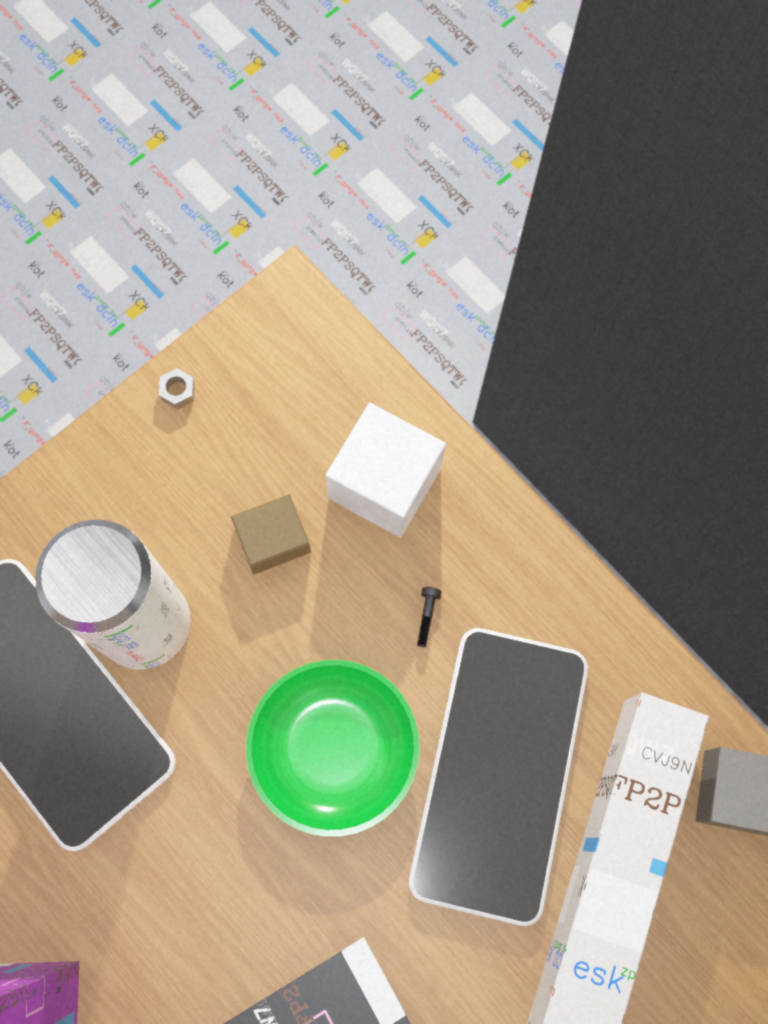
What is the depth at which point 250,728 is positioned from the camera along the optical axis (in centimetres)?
63.7

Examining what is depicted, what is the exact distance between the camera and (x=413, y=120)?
5.634 ft

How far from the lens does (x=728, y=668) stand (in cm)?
146.4

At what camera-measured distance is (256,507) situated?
0.665 m

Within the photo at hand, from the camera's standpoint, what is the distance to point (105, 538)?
1.785ft

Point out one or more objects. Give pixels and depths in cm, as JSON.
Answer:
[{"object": "bowl", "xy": [332, 747], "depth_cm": 64.9}, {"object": "block", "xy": [271, 534], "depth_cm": 66.0}]

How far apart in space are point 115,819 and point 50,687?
8.0cm

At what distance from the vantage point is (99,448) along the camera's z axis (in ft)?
2.283

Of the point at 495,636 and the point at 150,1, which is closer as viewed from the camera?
the point at 495,636

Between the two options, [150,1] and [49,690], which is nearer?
[49,690]

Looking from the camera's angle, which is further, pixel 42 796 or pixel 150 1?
pixel 150 1

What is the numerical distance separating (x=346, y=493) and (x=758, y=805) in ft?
0.895

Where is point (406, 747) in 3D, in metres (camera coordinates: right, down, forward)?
(0.012, 0.127, 0.641)

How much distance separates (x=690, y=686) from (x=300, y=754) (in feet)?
0.723

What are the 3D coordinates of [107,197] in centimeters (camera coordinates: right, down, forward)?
(-39.1, -44.4, 167.8)

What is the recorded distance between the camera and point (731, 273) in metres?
0.869

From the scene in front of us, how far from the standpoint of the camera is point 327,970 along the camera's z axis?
0.613 m

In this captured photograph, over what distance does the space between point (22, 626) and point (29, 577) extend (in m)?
0.028
